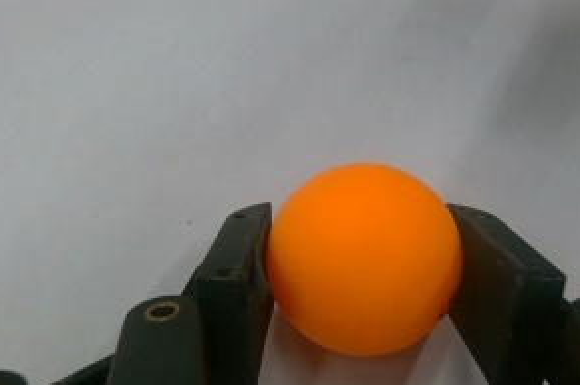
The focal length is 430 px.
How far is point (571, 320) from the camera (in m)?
0.065
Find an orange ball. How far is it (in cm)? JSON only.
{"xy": [364, 255], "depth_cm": 6.6}
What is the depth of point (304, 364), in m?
0.103
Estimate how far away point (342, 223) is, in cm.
6.8
